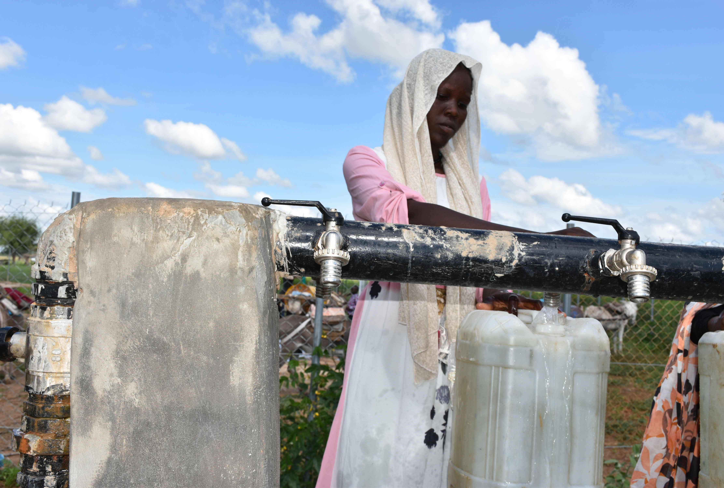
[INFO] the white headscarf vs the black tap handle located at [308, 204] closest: black tap handle
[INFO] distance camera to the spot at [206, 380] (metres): 0.772
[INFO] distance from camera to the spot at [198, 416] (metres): 0.770
